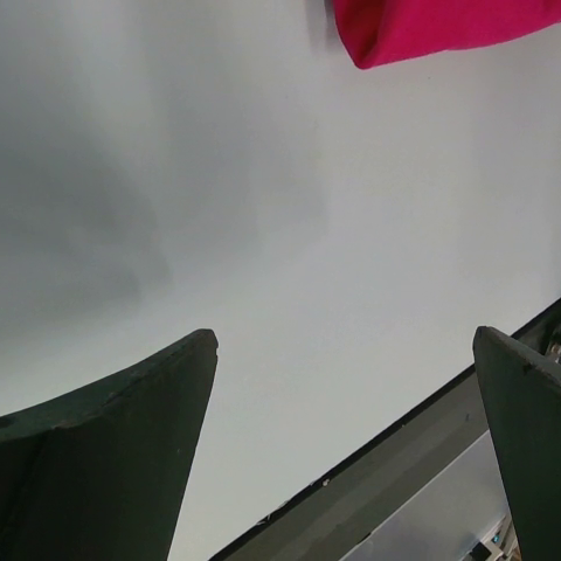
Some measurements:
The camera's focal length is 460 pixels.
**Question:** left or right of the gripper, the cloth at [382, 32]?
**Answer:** The answer is right.

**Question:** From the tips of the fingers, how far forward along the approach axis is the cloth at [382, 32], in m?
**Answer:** About 0.075m.

